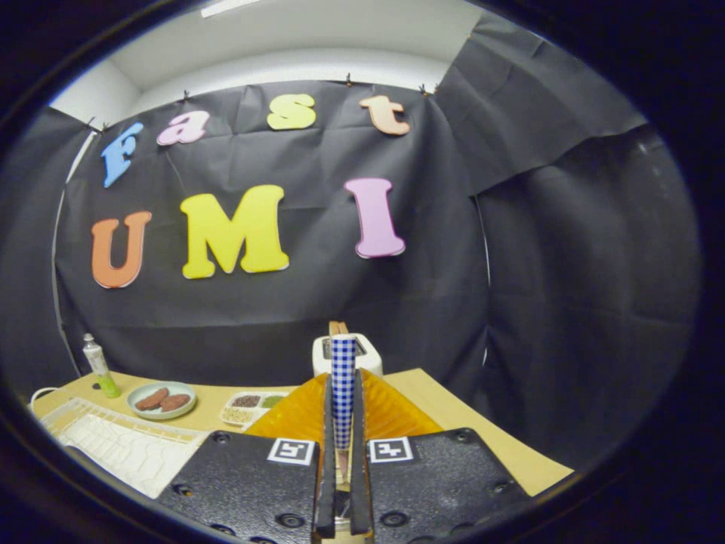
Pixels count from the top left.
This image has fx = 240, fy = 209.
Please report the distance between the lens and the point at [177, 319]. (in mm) Roughly 614 millimeters
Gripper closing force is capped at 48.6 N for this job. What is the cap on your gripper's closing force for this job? 48.6 N
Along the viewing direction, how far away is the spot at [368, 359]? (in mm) Roughly 409 millimeters
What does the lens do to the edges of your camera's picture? Curves them, with dark corners
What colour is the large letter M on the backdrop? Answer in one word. Yellow
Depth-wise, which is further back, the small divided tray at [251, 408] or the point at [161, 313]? The point at [161, 313]
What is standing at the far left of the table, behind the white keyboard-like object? A slim bottle
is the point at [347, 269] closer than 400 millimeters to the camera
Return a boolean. False
